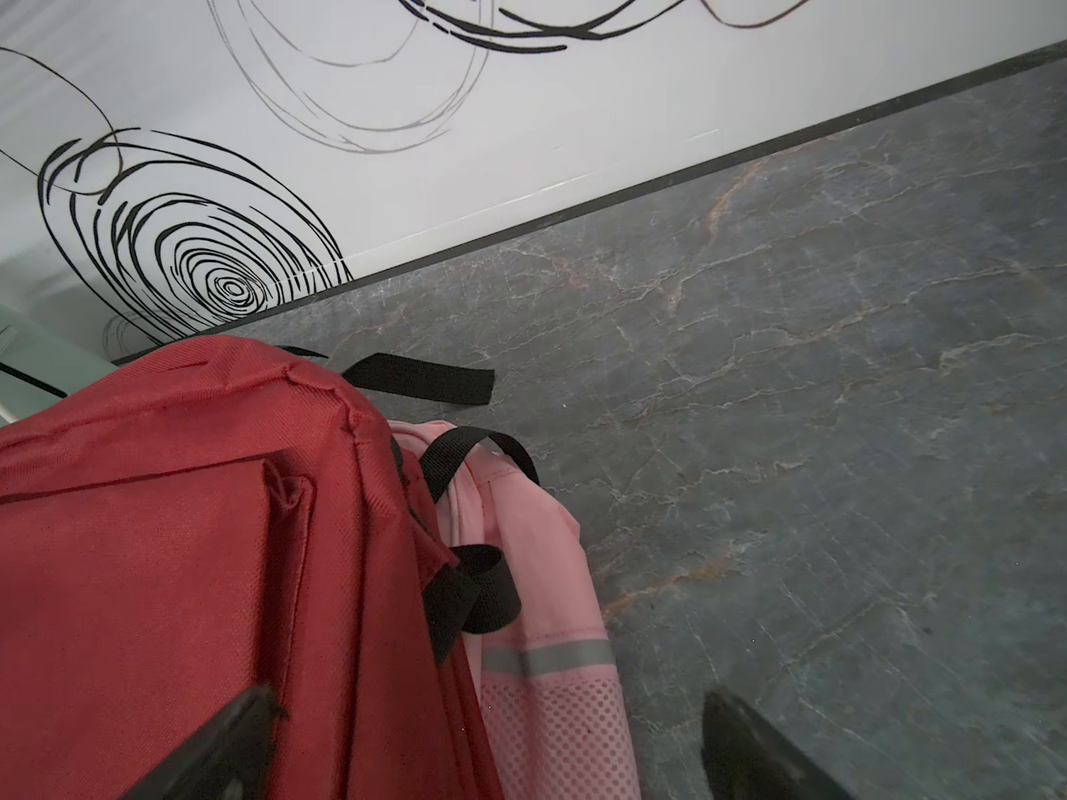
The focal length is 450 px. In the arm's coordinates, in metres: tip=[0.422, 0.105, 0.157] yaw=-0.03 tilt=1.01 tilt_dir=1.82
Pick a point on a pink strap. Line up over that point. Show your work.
Pink strap: pixel (539, 624)
Spot straight below the gripper: (603, 656)
Gap right in the picture ≈ -0.025 m
Gap up in the picture ≈ 0.012 m
Picture right, in the arm's axes = (cos(yaw), sin(yaw)) = (cos(-0.03), sin(-0.03)) = (1.000, -0.030)
Picture up, in the arm's axes = (-sin(yaw), cos(yaw)) = (0.030, 1.000)
Move = gap right · picture right + gap up · picture up = -0.025 · (1.000, -0.030) + 0.012 · (0.030, 1.000) = (-0.025, 0.013) m
Target = tip + move = (0.422, 0.105) + (-0.025, 0.013) = (0.397, 0.118) m
Length of the move = √((-0.025)² + 0.013²) = 0.028 m
Lined up already (within 0.02 m)? 0.028 ≥ 0.02, so no
